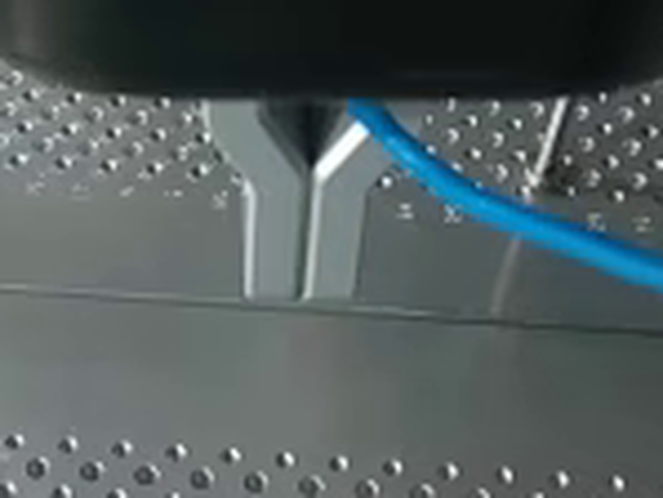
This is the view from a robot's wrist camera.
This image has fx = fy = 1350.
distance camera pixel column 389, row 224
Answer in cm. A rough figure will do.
58 cm
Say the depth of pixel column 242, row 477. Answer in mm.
494 mm
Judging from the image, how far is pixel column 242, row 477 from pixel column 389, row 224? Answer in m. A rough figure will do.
0.14 m
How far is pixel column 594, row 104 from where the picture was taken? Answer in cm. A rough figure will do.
63 cm
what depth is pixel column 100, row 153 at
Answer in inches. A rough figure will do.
23 in
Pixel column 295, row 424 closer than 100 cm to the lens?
yes
